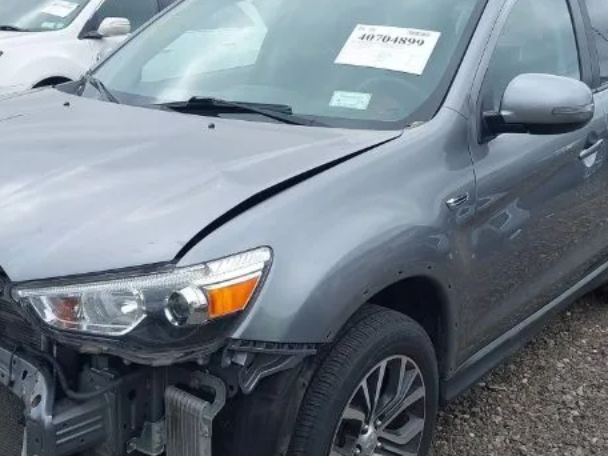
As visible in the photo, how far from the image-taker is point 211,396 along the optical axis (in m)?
2.19

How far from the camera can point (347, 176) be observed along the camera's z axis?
8.17 ft

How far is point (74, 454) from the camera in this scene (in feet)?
7.17

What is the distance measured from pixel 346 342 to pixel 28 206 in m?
0.95

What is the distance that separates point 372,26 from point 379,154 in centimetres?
78

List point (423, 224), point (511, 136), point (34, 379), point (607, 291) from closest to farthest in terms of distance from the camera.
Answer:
point (34, 379) < point (423, 224) < point (511, 136) < point (607, 291)

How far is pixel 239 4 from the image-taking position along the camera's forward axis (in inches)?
144

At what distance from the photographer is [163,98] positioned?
3256mm

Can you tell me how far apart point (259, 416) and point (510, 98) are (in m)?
1.40

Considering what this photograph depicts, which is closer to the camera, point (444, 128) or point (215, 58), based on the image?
point (444, 128)

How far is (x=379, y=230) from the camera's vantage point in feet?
8.07

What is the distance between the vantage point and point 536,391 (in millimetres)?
3828

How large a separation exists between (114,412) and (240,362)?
0.35 meters

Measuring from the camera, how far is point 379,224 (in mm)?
2470

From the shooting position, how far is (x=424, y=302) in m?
2.83

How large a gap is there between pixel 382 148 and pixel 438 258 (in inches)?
15.3

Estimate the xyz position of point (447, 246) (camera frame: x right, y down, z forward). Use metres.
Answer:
(0.46, 0.06, 2.74)

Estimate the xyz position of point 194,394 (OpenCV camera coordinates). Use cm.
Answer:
(-29, 43, 220)

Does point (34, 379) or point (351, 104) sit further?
point (351, 104)

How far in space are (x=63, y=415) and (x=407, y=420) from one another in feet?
3.86

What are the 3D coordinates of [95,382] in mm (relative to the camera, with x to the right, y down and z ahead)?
(-533, 394, 2165)

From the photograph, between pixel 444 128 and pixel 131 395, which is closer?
pixel 131 395

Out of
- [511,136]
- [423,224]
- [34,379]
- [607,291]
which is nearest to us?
[34,379]
